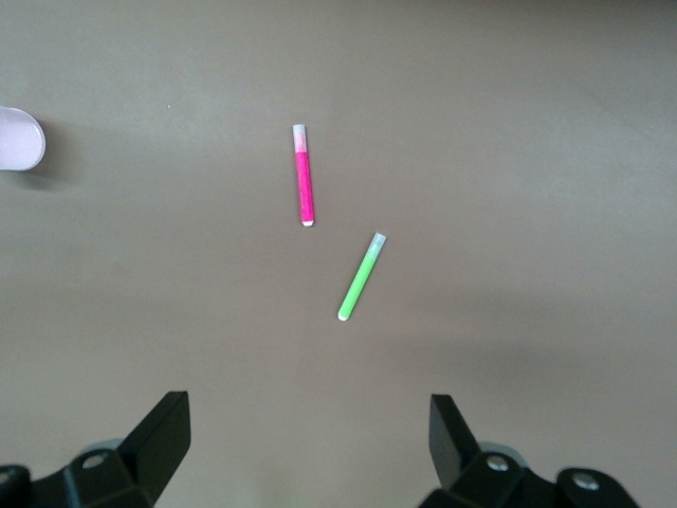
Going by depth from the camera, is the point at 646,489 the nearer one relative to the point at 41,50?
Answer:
nope
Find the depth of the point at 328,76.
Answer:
52.7 centimetres
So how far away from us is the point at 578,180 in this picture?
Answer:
54.6 centimetres
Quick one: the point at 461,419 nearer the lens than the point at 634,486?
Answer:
yep
